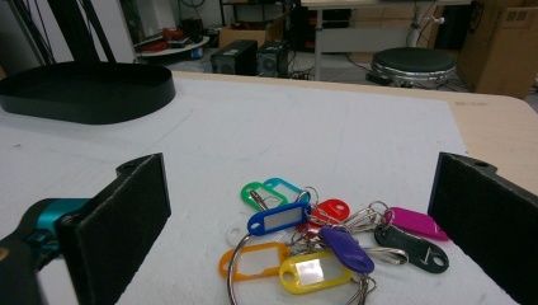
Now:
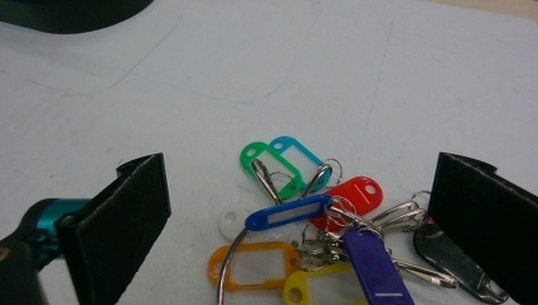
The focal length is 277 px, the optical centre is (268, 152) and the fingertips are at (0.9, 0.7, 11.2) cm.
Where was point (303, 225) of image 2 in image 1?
[292, 234]
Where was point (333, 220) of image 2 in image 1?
[313, 223]
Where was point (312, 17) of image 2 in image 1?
[290, 105]
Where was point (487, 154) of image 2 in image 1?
[424, 181]
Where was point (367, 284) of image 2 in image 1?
[339, 251]
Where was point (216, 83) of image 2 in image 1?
[220, 149]
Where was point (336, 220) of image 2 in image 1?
[315, 221]
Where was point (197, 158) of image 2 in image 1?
[207, 196]
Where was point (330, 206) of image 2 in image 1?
[310, 213]
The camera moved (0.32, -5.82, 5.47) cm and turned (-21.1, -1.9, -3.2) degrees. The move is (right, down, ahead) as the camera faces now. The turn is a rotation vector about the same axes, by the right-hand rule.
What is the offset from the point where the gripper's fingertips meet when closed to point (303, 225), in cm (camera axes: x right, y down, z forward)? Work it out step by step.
In image 1: (292, 234)
Lens distortion: small
Corrected for the turn = (292, 234) rotated by (21.1, 1.9, 3.2) degrees = (299, 131)
Disparity in y = 131 - 225 = -94 px
Pixels from centre = 131 - 152 = -21 px
Depth = (focal length * move down - pixels from centre * move ahead) / disparity = (277 * (-5.82) - (-21) * 5.47) / (-94) = (-1612.14 - (-114.87)) / (-94) = -1497.27 / (-94) = 15.9 cm
Right of the camera = (x - centre x) * depth / focal length = (303 - 268) * 15.9 / 277 = 2.0 cm
Down from the camera = (y - centre y) * depth / focal length = (225 - 152) * 15.9 / 277 = 4.2 cm
Offset = (right, down, depth) - fingertips = (2.0, 4.2, 15.9) - (0.9, 0.7, 11.2) = (1.1, 3.5, 4.7) cm
Between the fingers? no
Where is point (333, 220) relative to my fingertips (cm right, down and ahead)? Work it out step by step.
In image 1: (313, 223)
Lens distortion: small
Corrected for the turn = (313, 223) rotated by (21.1, 1.9, 3.2) degrees = (320, 122)
Disparity in y = 122 - 220 = -98 px
Pixels from centre = 122 - 152 = -30 px
Depth = (focal length * move down - pixels from centre * move ahead) / disparity = (277 * (-5.82) - (-30) * 5.47) / (-98) = (-1612.14 - (-164.1)) / (-98) = -1448.04 / (-98) = 14.8 cm
Right of the camera = (x - centre x) * depth / focal length = (333 - 268) * 14.8 / 277 = 3.5 cm
Down from the camera = (y - centre y) * depth / focal length = (220 - 152) * 14.8 / 277 = 3.6 cm
Offset = (right, down, depth) - fingertips = (3.5, 3.6, 14.8) - (0.9, 0.7, 11.2) = (2.6, 2.9, 3.6) cm
Between the fingers? no
